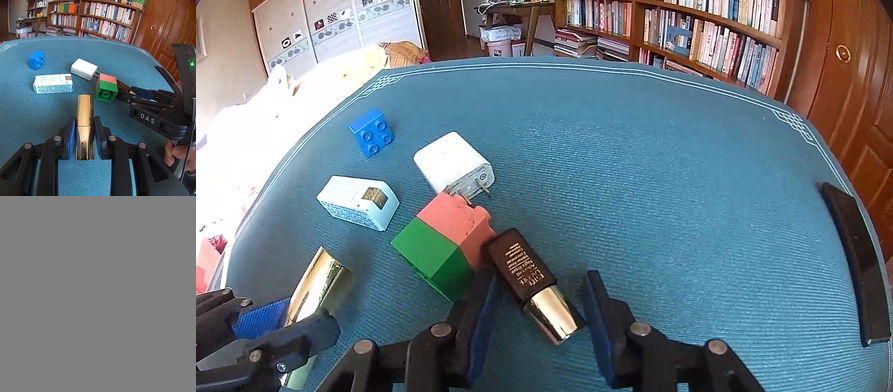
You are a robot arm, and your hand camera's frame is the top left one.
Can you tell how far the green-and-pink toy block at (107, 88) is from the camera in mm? 156 mm, roughly.
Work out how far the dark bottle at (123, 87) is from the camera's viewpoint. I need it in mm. 178 mm or so.
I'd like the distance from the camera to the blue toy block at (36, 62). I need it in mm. 183 mm or so.
